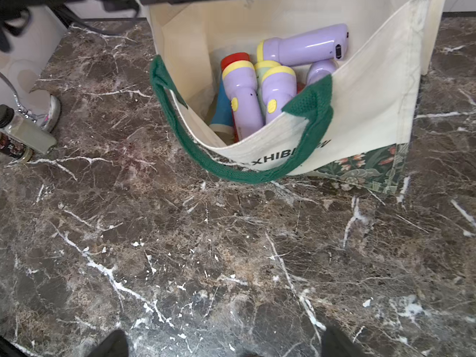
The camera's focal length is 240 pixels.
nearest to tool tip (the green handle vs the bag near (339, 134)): The green handle.
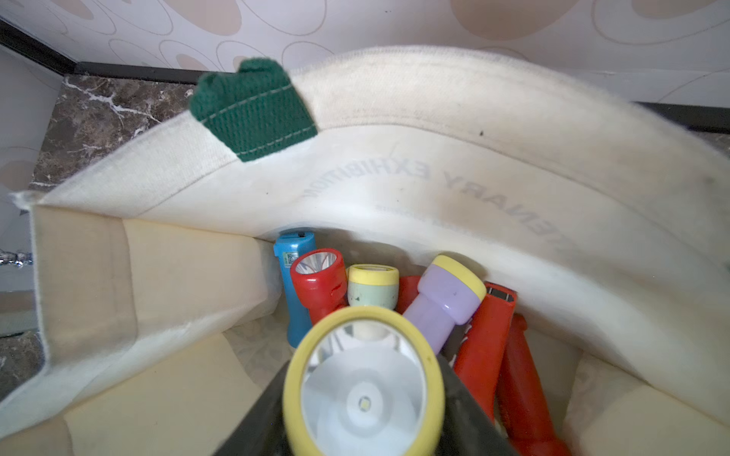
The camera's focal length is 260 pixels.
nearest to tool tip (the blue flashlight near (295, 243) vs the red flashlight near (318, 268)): The red flashlight.
